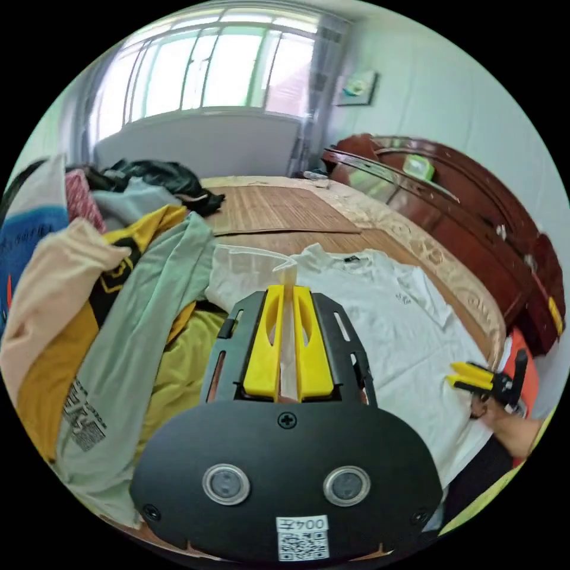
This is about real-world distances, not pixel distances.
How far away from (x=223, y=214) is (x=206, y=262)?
1.381 feet

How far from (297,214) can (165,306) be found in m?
0.73

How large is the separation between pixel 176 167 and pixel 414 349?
112.1 centimetres

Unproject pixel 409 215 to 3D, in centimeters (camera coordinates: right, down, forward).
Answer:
(81.4, -50.1, 88.5)

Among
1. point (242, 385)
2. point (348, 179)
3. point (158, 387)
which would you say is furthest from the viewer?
point (348, 179)

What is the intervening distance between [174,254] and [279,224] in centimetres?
48.4

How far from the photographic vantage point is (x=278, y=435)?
1.63 inches

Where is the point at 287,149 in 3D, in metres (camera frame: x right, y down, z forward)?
(-0.005, -1.926, 1.812)

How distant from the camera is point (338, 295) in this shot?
44.5 centimetres

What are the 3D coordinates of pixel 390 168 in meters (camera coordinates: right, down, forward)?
(0.811, -0.967, 0.968)

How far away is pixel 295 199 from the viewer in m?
0.98

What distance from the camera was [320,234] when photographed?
0.69 m

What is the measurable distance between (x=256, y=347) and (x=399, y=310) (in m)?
0.51

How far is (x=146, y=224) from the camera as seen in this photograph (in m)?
0.27

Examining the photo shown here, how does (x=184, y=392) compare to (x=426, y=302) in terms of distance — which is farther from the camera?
(x=426, y=302)

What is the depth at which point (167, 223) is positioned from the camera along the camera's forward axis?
12.74 inches

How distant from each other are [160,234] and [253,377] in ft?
1.33

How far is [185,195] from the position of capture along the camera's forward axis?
20.75 inches

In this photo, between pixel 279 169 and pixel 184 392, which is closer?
pixel 184 392

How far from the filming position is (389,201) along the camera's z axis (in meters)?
1.00

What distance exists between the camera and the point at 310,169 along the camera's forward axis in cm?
199.9

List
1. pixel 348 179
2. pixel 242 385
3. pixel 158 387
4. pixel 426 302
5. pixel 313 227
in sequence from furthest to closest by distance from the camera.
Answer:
1. pixel 348 179
2. pixel 313 227
3. pixel 426 302
4. pixel 158 387
5. pixel 242 385
